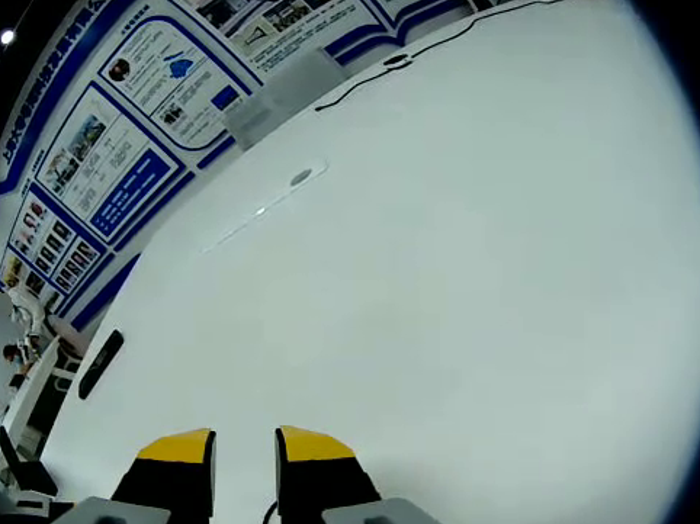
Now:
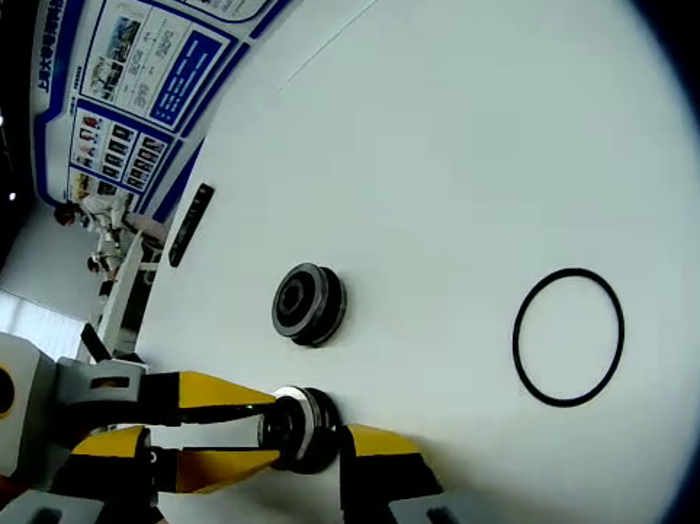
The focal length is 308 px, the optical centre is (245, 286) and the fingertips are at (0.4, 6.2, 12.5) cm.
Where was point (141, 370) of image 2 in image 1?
[50, 499]
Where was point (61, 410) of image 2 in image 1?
out of view
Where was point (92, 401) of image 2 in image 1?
[18, 514]
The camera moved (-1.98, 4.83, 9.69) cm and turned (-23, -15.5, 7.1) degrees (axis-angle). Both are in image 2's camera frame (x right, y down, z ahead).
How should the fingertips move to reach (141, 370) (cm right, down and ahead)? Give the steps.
Same point in image 1: (50, 499)
Lens distortion: too large to triangulate
Depth by eye ≈ 15.5 cm
Right of the camera ≈ -5.6 cm
Down from the camera ≈ 4.6 cm
From the fingertips = (right, down, depth) - fingertips = (-5.6, 4.6, 15.5) - (0.4, 6.2, 12.5) = (-6.0, -1.6, 3.0) cm
Between the fingers? no
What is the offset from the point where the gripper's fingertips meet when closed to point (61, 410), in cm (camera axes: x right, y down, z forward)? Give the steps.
Same point in image 1: out of view, so can't triangulate
Depth by eye ≈ 14.0 cm
Right of the camera ≈ -10.3 cm
Down from the camera ≈ 7.0 cm
From the fingertips = (right, down, depth) - fingertips = (-10.3, 7.0, 14.0) - (0.4, 6.2, 12.5) = (-10.7, 0.8, 1.5) cm
Between the fingers? no
